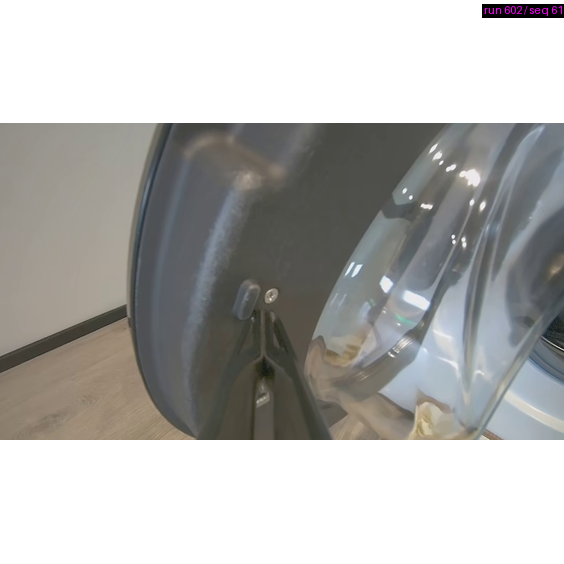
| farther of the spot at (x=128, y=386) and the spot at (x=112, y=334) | the spot at (x=112, y=334) |
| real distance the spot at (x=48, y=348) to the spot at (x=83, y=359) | 11 centimeters |
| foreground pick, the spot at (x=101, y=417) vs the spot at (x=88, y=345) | the spot at (x=101, y=417) |
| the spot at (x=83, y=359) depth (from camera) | 65 centimeters |
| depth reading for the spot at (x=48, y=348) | 65 centimeters |
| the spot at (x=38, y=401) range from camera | 54 centimeters |
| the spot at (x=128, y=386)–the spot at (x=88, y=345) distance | 21 centimeters |
